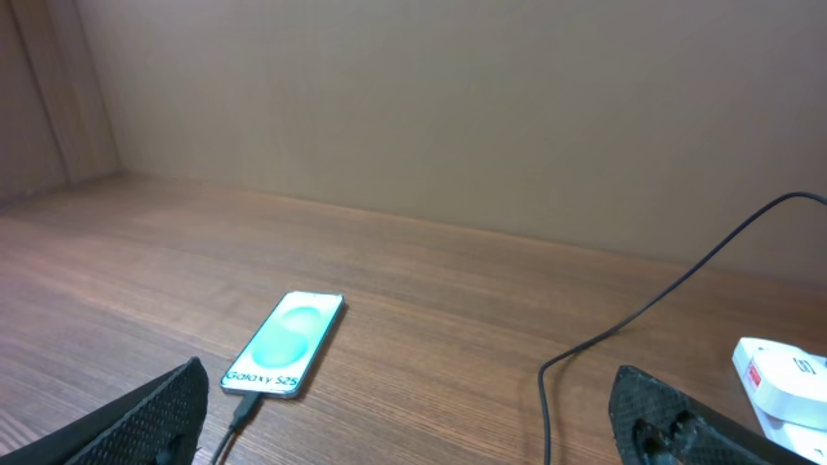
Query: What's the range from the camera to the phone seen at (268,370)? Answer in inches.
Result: 14.1 inches
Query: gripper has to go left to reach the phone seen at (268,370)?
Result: Yes
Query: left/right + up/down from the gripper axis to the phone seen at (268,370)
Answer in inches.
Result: 4.8 inches left and 7.3 inches down
